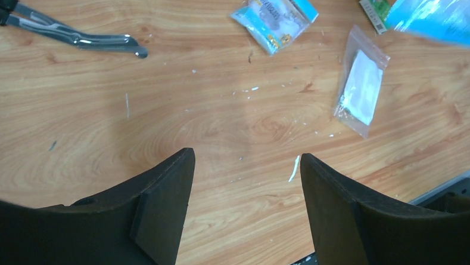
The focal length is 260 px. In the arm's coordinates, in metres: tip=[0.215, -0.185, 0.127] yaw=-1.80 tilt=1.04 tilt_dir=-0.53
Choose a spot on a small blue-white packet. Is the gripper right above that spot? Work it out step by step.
Small blue-white packet: pixel (279, 14)
Going straight down, the gripper lands at: (194, 153)
Error right in the picture ≈ 0.084 m
Error up in the picture ≈ 0.155 m
Picture right, in the arm's axes = (cos(yaw), sin(yaw)) = (cos(-1.80), sin(-1.80)) = (-0.227, -0.974)
Picture up, in the arm's axes = (-sin(yaw), cos(yaw)) = (0.974, -0.227)
Move = error right · picture right + error up · picture up = 0.084 · (-0.227, -0.974) + 0.155 · (0.974, -0.227) = (0.132, -0.117) m
Goal = tip + move = (0.215, -0.185) + (0.132, -0.117) = (0.347, -0.302) m
Length of the move = √(0.132² + (-0.117)²) = 0.176 m
Lined up (within 0.02 m)? 0.176 ≥ 0.02, so no
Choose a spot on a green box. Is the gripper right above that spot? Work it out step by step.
Green box: pixel (373, 3)
Going straight down, the gripper lands at: (194, 153)
Error right in the picture ≈ 0.239 m
Error up in the picture ≈ 0.211 m
Picture right, in the arm's axes = (cos(yaw), sin(yaw)) = (cos(-1.80), sin(-1.80)) = (-0.227, -0.974)
Picture up, in the arm's axes = (-sin(yaw), cos(yaw)) = (0.974, -0.227)
Move = error right · picture right + error up · picture up = 0.239 · (-0.227, -0.974) + 0.211 · (0.974, -0.227) = (0.151, -0.281) m
Goal = tip + move = (0.215, -0.185) + (0.151, -0.281) = (0.366, -0.466) m
Length of the move = √(0.151² + (-0.281)²) = 0.319 m
Lined up (within 0.02 m)? 0.319 ≥ 0.02, so no
